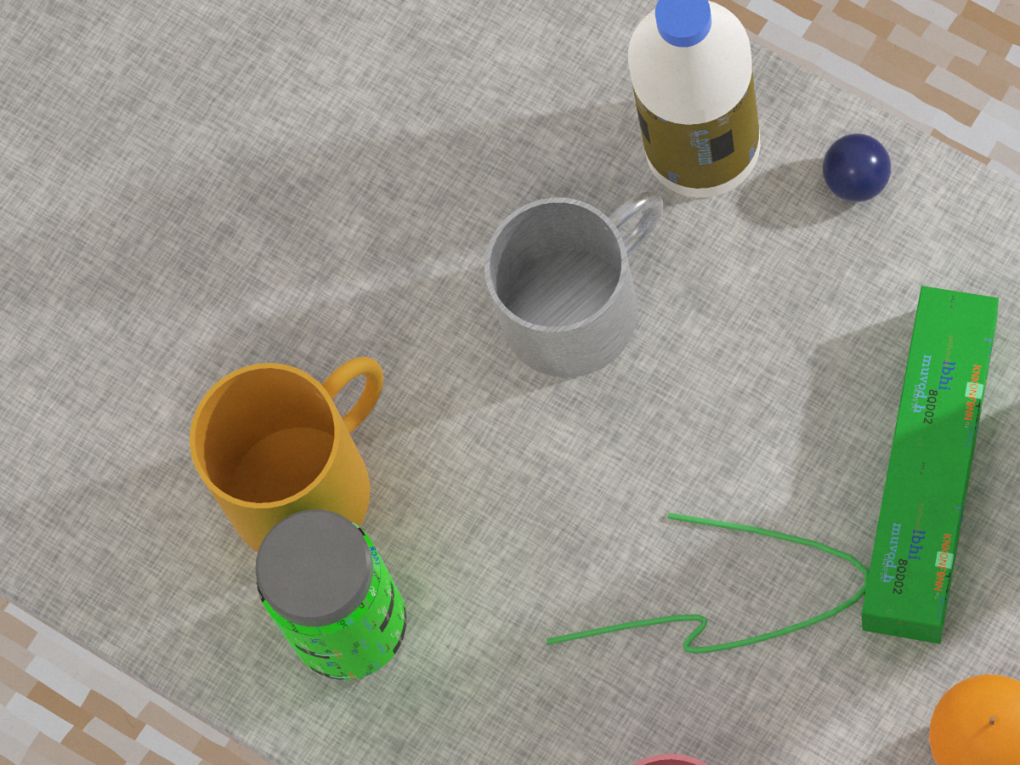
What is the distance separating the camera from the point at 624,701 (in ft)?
6.43

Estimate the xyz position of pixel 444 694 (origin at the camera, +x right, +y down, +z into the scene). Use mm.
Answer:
(-37, 176, 1972)

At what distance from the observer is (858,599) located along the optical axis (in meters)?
1.96

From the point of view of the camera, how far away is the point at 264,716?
6.494 ft

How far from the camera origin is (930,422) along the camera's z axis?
1950 millimetres

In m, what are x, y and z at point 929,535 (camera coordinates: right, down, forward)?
(0.232, 0.085, 1.930)

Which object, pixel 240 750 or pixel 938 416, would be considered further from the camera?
pixel 240 750

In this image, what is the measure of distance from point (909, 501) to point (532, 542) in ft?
0.71

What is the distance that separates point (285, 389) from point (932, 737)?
0.41 metres

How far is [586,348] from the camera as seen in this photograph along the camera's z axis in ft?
6.50

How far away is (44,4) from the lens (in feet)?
7.00

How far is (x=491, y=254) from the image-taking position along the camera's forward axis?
196.7 cm

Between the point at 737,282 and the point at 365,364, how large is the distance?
0.765ft

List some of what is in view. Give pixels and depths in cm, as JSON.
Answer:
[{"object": "bottle", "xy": [695, 97], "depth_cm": 191.9}, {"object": "ball", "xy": [857, 167], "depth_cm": 200.3}]

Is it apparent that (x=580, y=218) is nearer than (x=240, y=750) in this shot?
Yes

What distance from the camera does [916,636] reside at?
6.375 ft

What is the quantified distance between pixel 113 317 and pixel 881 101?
1.06 metres

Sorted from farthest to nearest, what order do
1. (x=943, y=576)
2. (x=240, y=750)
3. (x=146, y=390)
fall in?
1. (x=240, y=750)
2. (x=146, y=390)
3. (x=943, y=576)
